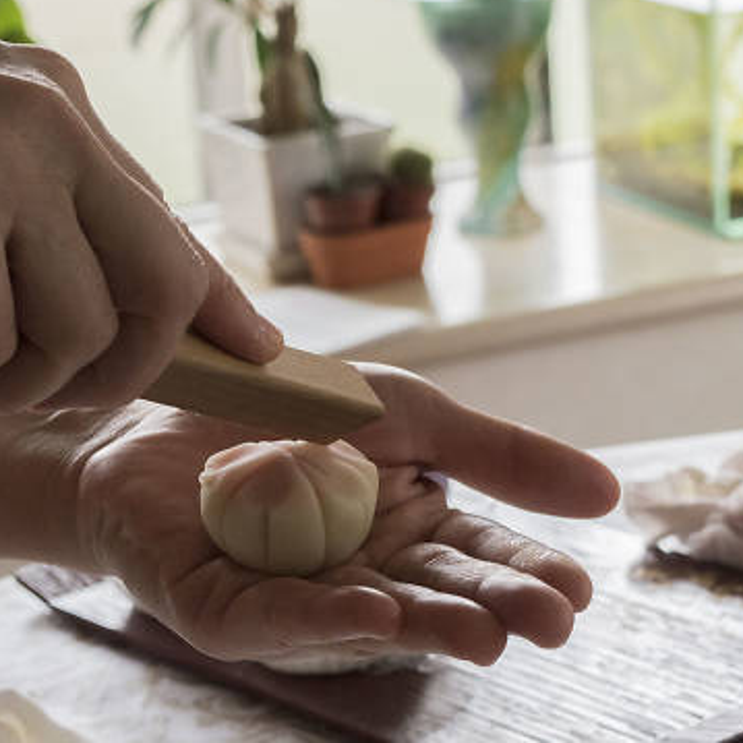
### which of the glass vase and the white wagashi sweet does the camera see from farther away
The glass vase.

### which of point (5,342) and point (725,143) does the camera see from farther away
Point (725,143).

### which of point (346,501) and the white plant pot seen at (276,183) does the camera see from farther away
The white plant pot seen at (276,183).

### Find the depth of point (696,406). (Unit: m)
1.61m.

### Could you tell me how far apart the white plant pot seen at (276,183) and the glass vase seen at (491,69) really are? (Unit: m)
0.14m.

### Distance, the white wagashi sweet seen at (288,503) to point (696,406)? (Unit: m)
0.79m.

